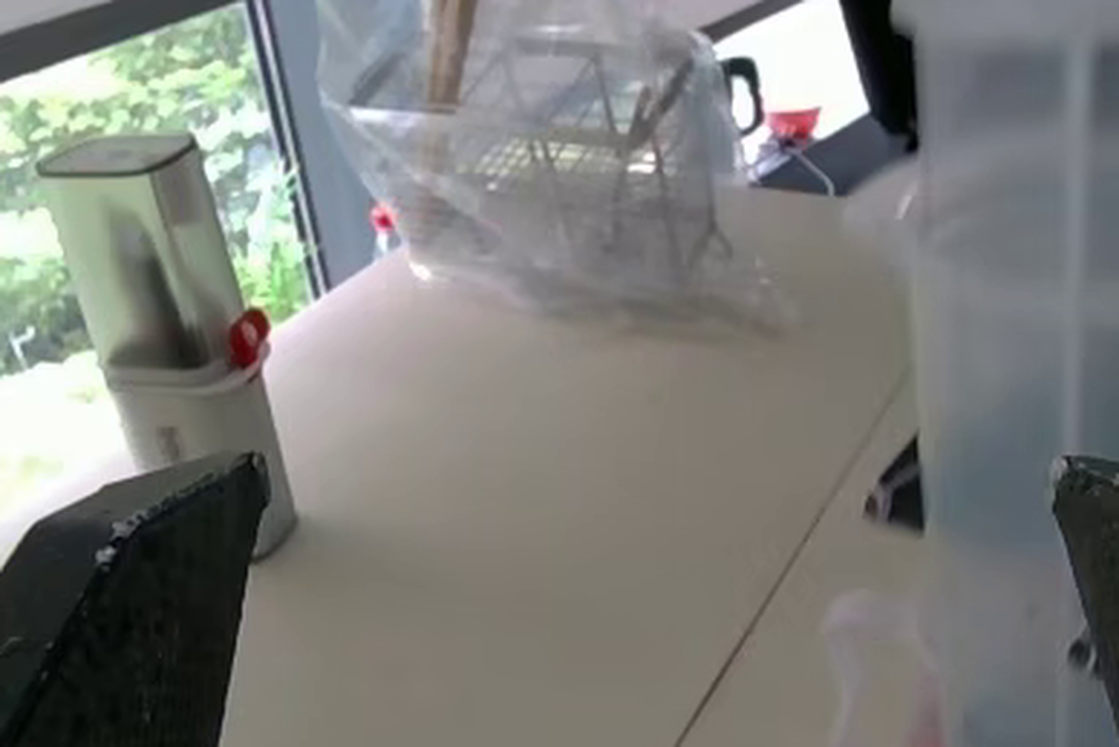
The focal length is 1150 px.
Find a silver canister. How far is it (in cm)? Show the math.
Pixel: (134, 214)
Opposite edges: (104, 370), (228, 332)
Size in pixels = sqrt((228 - 104)^2 + (370 - 332)^2) = 130 px
True size: about 5.8 cm
Distance from the camera = focal length * true size / size in pixels = 1150 * 5.8 / 130 = 51.3 cm
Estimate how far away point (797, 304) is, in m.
0.696
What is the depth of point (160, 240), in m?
0.474
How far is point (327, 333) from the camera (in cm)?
71.8
